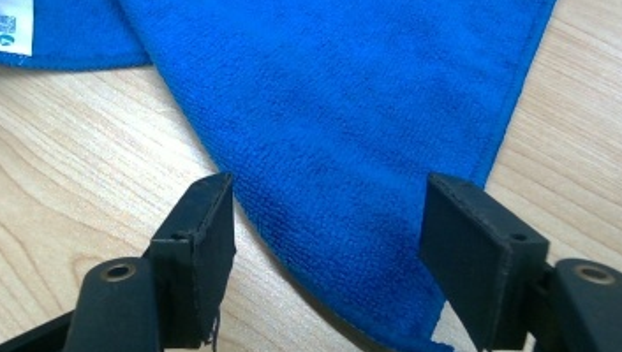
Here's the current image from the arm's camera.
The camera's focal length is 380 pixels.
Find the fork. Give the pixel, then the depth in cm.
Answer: The camera can't see the fork from here.
